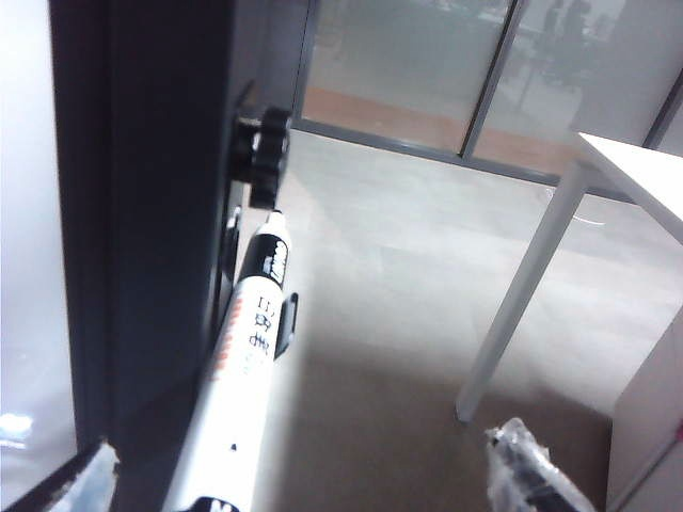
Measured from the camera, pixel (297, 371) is 130.0 centimetres away.
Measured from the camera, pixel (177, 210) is 10.0 centimetres away.
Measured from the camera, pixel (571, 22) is 248.0 centimetres away.
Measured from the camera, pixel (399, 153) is 290.8 centimetres away.
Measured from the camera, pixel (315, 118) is 279.8 centimetres away.
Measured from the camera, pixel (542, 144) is 285.1 centimetres away.
